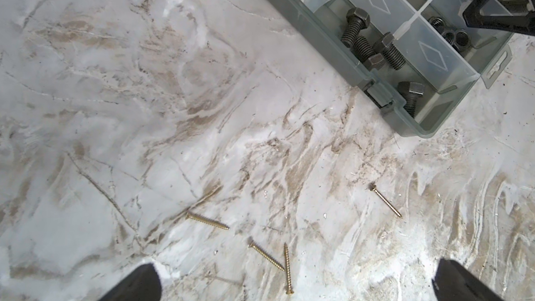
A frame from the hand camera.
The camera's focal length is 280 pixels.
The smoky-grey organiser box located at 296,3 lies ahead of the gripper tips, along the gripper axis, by 20.0 cm.
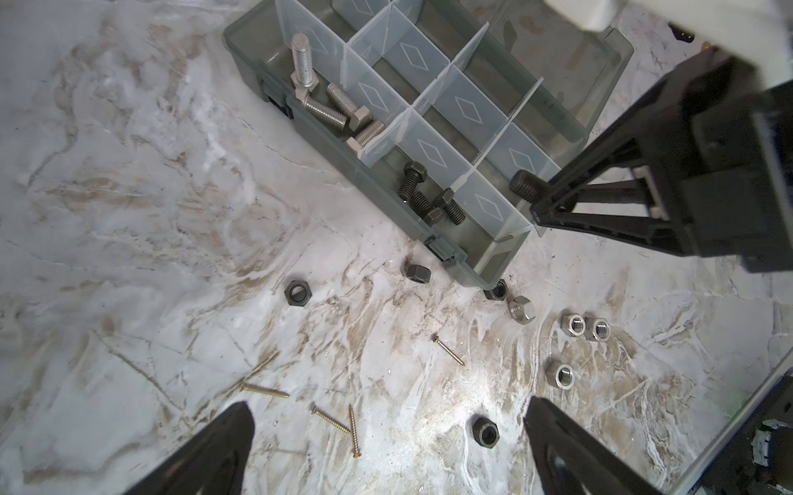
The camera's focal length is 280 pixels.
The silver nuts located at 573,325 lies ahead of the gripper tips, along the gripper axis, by 18.0 cm.
